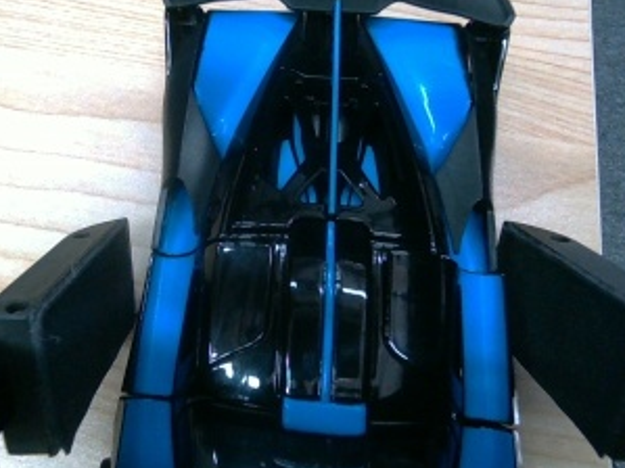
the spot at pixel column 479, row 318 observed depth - 74 mm
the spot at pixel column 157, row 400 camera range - 66 mm
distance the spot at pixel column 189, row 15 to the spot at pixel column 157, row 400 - 66 mm
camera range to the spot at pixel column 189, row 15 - 80 mm
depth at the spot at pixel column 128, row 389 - 66 mm
